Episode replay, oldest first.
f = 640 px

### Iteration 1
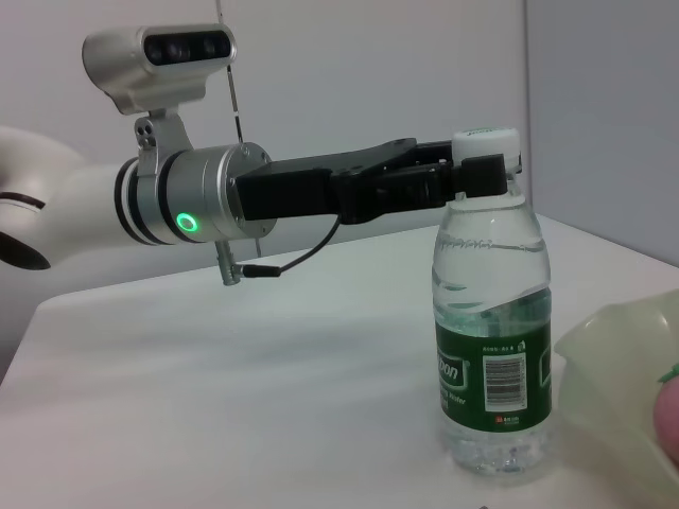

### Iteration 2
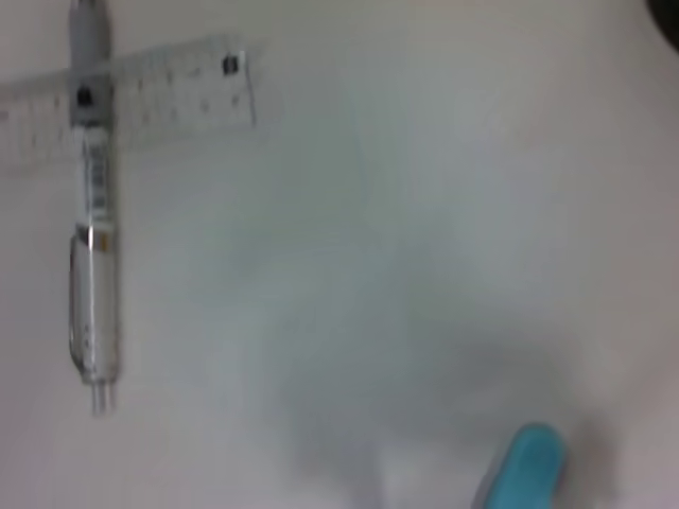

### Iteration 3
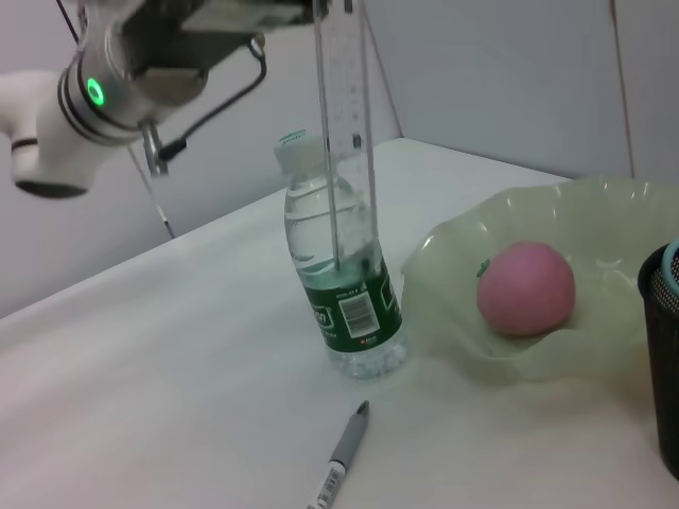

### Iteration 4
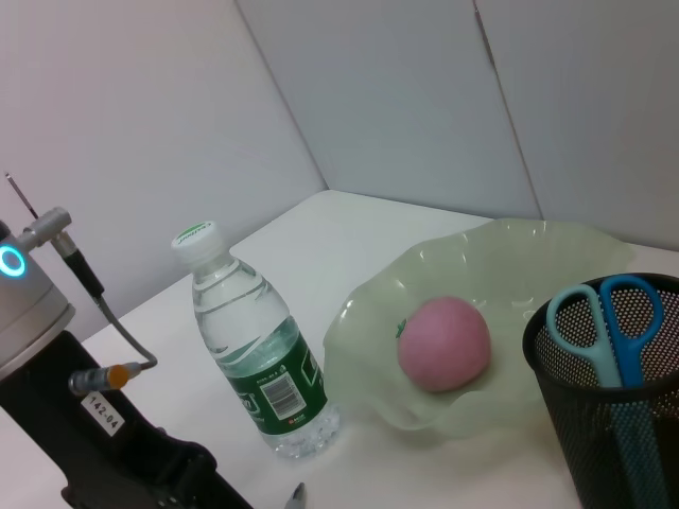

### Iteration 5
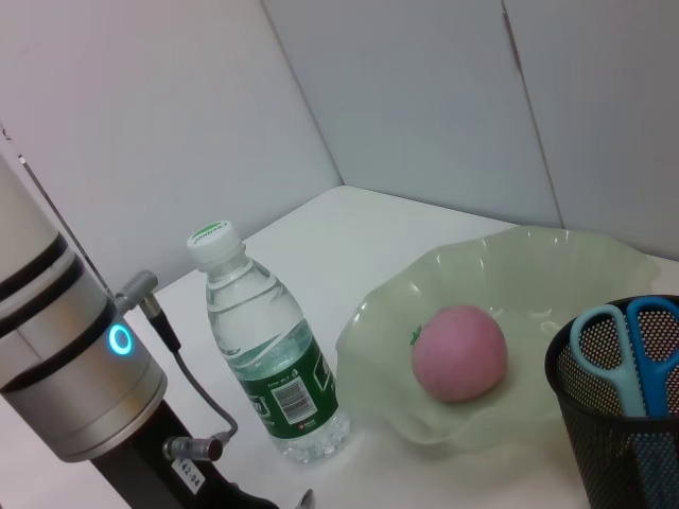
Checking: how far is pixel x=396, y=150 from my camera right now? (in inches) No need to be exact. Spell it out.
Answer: thirty inches
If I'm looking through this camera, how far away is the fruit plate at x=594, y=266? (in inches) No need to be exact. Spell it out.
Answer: eighteen inches
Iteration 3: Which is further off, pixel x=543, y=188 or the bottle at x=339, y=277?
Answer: pixel x=543, y=188
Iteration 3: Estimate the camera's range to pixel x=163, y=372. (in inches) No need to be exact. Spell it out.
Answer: twenty-two inches
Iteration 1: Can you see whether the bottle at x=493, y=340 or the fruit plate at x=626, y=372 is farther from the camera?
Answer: the fruit plate
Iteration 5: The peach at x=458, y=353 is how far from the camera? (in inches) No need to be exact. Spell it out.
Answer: seventeen inches
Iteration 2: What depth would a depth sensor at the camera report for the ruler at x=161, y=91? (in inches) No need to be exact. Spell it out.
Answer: eight inches
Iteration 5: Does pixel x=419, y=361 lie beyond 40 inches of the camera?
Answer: nope
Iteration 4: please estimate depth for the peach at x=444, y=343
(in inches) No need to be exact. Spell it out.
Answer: seventeen inches
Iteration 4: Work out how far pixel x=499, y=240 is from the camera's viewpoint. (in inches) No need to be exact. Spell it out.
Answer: twenty inches
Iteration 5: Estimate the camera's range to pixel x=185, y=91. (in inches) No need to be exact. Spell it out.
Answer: thirty-two inches
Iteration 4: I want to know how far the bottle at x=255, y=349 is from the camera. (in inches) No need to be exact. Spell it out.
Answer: sixteen inches
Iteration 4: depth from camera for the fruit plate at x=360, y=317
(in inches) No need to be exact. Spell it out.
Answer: twenty inches
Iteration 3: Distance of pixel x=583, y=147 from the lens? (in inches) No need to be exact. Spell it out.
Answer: twenty-four inches
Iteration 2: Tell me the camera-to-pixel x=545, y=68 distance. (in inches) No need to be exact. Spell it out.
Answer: eight inches
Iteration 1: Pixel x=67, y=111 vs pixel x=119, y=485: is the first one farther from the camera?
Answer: yep
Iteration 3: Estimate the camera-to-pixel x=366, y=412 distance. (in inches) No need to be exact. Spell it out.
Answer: seventeen inches
